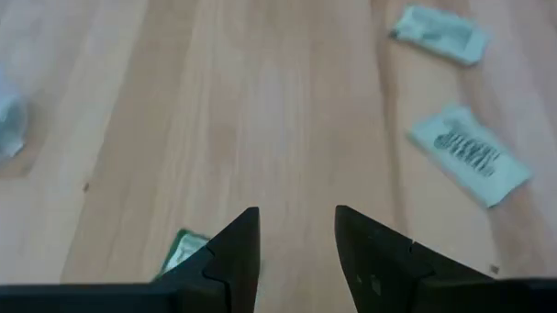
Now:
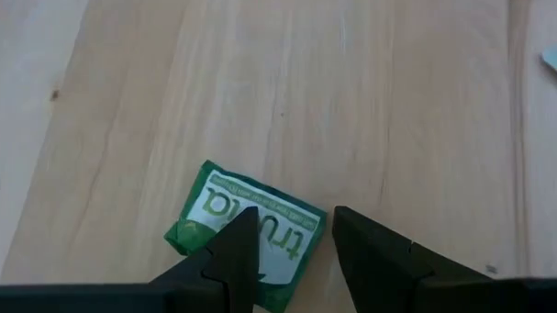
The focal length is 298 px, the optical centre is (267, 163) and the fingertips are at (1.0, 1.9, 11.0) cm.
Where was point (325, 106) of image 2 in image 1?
[265, 181]
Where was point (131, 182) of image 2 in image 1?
[137, 244]
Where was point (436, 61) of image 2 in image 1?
[339, 142]
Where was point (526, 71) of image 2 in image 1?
[397, 145]
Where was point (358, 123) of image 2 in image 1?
[288, 191]
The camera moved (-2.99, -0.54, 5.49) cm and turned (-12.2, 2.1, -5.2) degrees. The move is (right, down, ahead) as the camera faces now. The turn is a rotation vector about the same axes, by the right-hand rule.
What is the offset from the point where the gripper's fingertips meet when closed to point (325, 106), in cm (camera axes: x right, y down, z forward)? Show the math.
Same point in image 1: (265, 181)
Lens distortion: small
With the camera's turn undone = (265, 181) rotated by (12.2, -2.1, 5.2) degrees = (255, 116)
Disparity in x = 255 - 325 = -70 px
Pixels from centre = 255 - 267 = -12 px
Depth = (focal length * move right - pixels from centre * move ahead) / disparity = (298 * (-2.99) - (-12) * 5.49) / (-70) = (-891.02 - (-65.88)) / (-70) = -825.14 / (-70) = 11.8 cm
Right of the camera = (x - centre x) * depth / focal length = (325 - 267) * 11.8 / 298 = 2.3 cm
Down from the camera = (y - centre y) * depth / focal length = (106 - 163) * 11.8 / 298 = -2.3 cm
From the fingertips = (right, down, depth) - fingertips = (2.3, -2.3, 11.8) - (1.0, 1.9, 11.0) = (1.3, -4.2, 0.8) cm
Between the fingers? no
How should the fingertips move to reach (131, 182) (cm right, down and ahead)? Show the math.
Same point in image 1: (137, 244)
Lens distortion: small
With the camera's turn undone = (137, 244) rotated by (12.2, -2.1, 5.2) degrees = (124, 167)
Disparity in y = 167 - 182 = -15 px
Pixels from centre = 167 - 163 = 4 px
Depth = (focal length * move down - pixels from centre * move ahead) / disparity = (298 * (-0.54) - 4 * 5.49) / (-15) = (-160.92 - 21.96) / (-15) = -182.88 / (-15) = 12.2 cm
Right of the camera = (x - centre x) * depth / focal length = (131 - 267) * 12.2 / 298 = -5.6 cm
Down from the camera = (y - centre y) * depth / focal length = (182 - 163) * 12.2 / 298 = 0.8 cm
From the fingertips = (right, down, depth) - fingertips = (-5.6, 0.8, 12.2) - (1.0, 1.9, 11.0) = (-6.6, -1.1, 1.2) cm
Between the fingers? no
